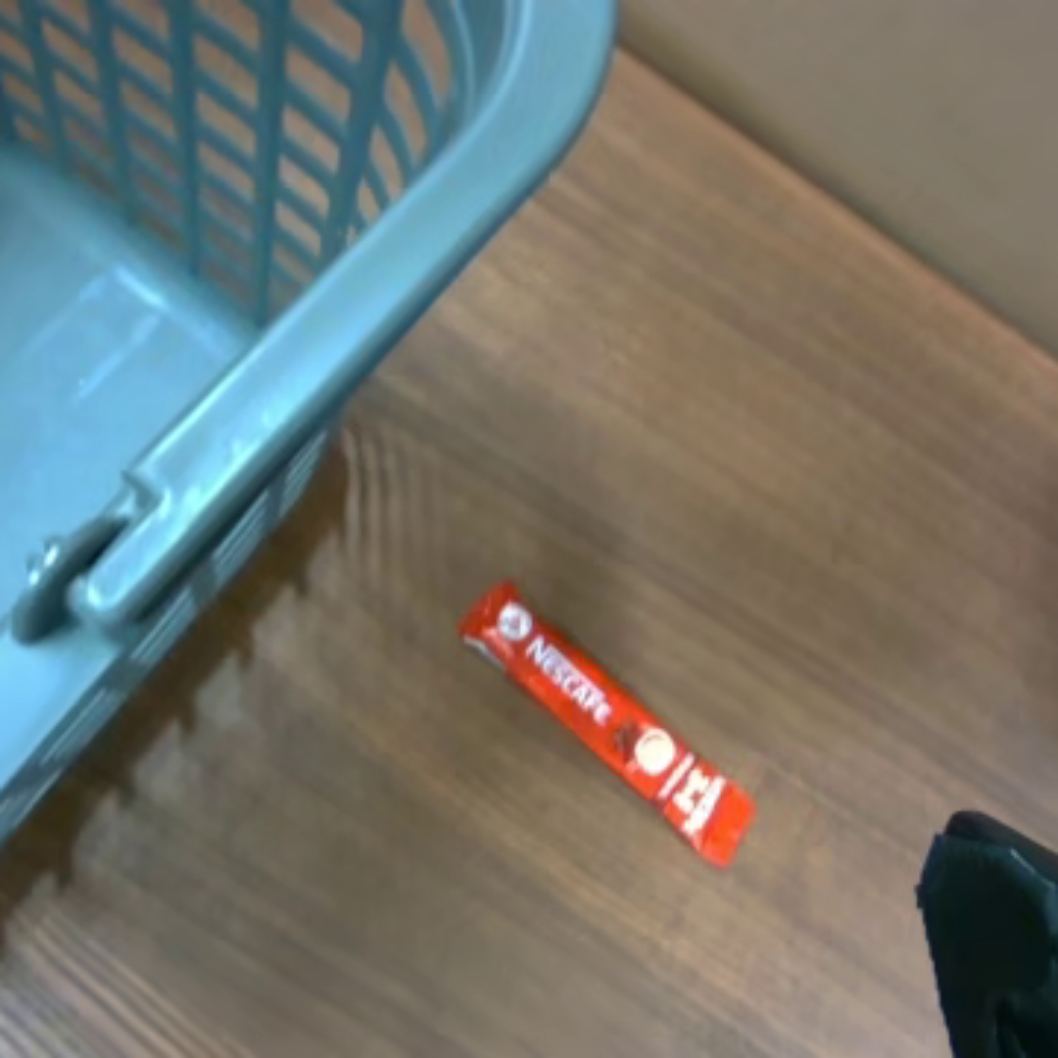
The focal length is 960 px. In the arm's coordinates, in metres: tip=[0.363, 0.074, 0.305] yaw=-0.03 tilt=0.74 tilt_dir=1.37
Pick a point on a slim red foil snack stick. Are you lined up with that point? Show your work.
Slim red foil snack stick: pixel (706, 806)
Where the gripper would land if it went straight down: (337, 815)
Error right in the picture ≈ 0.161 m
Error up in the picture ≈ 0.004 m
Picture right, in the arm's axes = (cos(yaw), sin(yaw)) = (cos(-0.03), sin(-0.03)) = (1.000, -0.030)
Picture up, in the arm's axes = (-sin(yaw), cos(yaw)) = (0.030, 1.000)
Move = error right × picture right + error up × picture up = 0.161 × (1.000, -0.030) + 0.004 × (0.030, 1.000) = (0.161, -0.001) m
Target = tip + move = (0.363, 0.074) + (0.161, -0.001) = (0.524, 0.073) m
Distance to move = √(0.161² + (-0.001)²) = 0.161 m
Lined up (within 0.02 m)? 0.161 ≥ 0.02, so no
